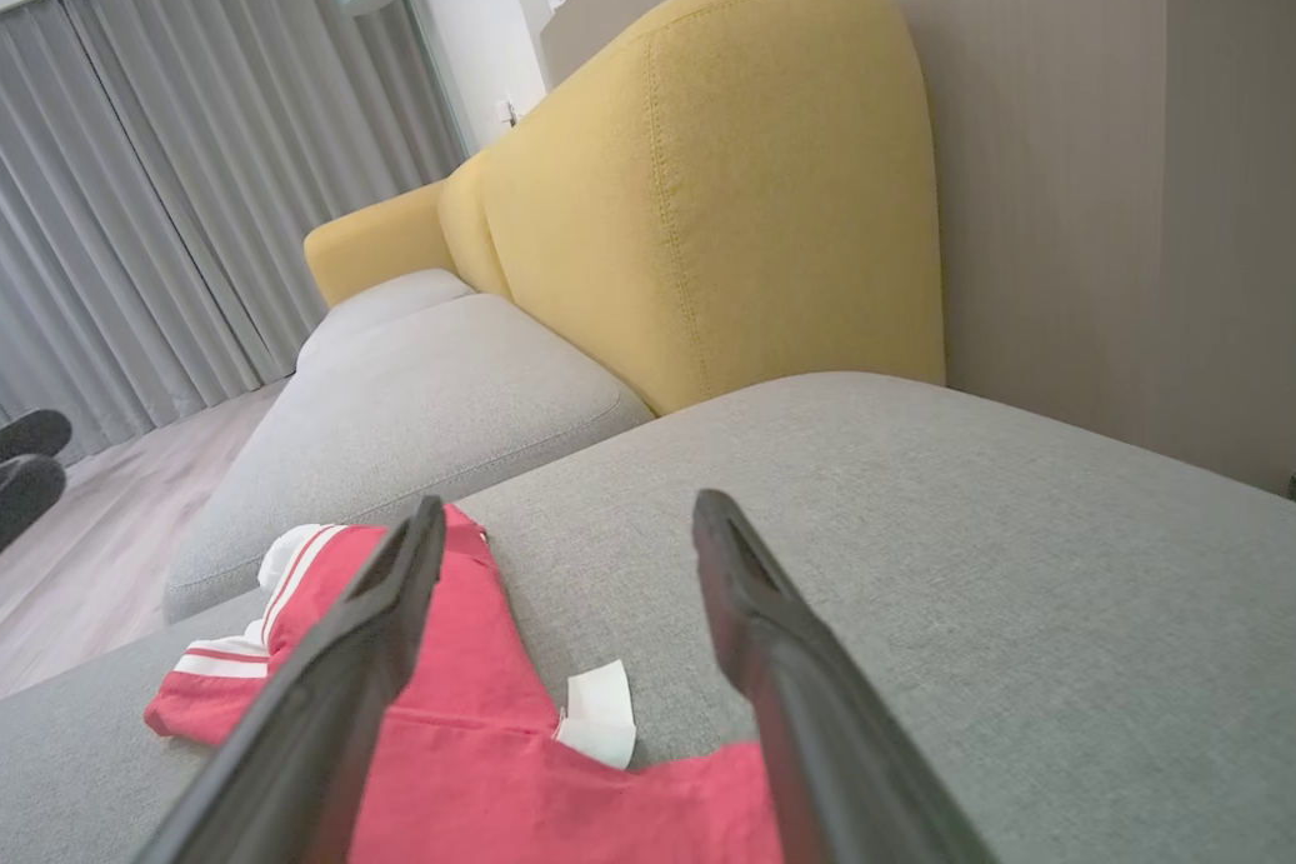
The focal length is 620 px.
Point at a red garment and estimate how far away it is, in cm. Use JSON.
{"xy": [485, 793], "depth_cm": 19.4}
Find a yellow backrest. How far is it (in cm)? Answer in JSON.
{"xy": [706, 186], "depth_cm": 53.9}
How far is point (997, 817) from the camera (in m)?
0.173
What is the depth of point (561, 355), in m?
0.827
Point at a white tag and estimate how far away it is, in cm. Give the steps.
Pixel: (595, 730)
Opposite edges: (567, 702), (633, 718)
Size in the image = √((633 - 567)² + (718 - 702)²) = 68 px
Real size ≈ 2.7 cm
Depth = focal length · real size / size in the image = 620 · 2.7 / 68 = 24.6 cm
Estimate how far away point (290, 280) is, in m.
3.369
